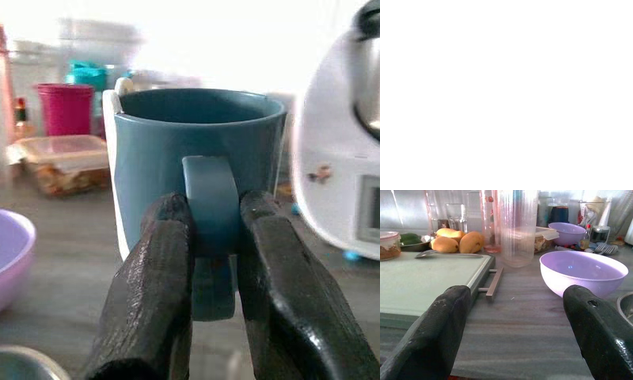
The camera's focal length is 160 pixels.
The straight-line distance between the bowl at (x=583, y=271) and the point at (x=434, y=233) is 0.635 metres.
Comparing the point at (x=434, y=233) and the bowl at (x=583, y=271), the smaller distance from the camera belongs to the bowl at (x=583, y=271).
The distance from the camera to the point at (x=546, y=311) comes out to 0.258 metres.
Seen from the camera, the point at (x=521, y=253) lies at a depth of 0.407 metres.
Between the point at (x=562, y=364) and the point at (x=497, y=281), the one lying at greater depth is the point at (x=497, y=281).
